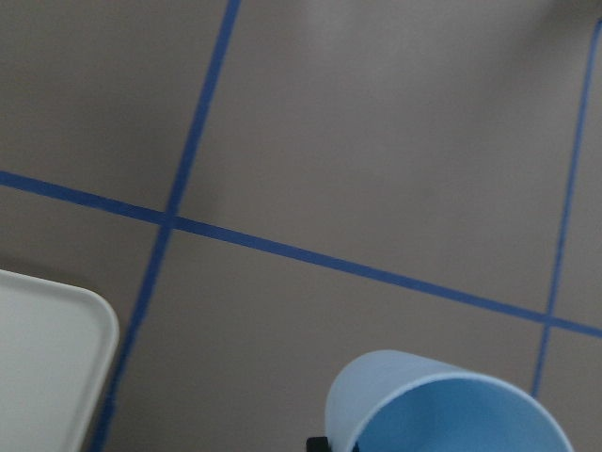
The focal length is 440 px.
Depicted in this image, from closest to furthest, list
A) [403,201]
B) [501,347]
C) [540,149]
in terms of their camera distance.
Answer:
[403,201], [501,347], [540,149]

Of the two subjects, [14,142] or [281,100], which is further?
[281,100]

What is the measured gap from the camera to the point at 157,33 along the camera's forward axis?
0.370 meters

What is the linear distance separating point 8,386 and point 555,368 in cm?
57.2

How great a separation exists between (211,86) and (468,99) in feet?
0.971

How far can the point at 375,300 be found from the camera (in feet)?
1.464

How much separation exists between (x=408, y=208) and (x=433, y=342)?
0.147m

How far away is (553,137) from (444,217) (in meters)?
0.202

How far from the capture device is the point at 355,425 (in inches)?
6.80

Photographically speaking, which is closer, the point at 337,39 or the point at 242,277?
the point at 242,277

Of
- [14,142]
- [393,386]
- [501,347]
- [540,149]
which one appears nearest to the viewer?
[393,386]

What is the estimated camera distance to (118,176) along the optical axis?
13.99 inches

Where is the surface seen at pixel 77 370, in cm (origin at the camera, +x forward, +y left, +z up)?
(33.9, 17.4, -11.0)

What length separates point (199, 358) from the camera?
1.238 feet

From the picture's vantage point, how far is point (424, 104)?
0.478 meters

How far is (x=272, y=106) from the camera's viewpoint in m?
0.409

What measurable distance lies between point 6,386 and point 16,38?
261mm

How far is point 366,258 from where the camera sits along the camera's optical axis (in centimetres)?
44.4

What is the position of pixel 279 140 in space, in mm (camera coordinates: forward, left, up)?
(411, 20, 82)

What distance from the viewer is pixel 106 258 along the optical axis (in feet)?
1.150

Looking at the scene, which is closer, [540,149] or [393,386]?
[393,386]

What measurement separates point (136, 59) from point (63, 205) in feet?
0.438

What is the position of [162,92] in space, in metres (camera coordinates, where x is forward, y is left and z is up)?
(0.370, 0.118, 0.115)
